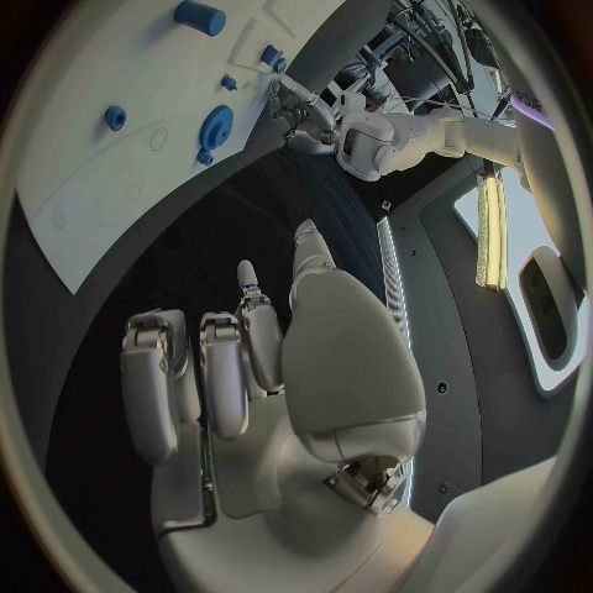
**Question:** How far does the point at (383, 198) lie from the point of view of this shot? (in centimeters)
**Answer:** ~296.7 cm.

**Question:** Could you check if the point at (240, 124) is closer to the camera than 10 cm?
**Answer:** No.

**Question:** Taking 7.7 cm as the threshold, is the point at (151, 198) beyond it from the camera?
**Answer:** Yes.

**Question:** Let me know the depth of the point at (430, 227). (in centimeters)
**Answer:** ~197.4 cm.

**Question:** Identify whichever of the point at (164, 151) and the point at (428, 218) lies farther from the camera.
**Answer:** The point at (428, 218).

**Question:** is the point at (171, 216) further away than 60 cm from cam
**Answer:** No.

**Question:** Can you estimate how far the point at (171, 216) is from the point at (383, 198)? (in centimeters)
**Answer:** ~376.9 cm.

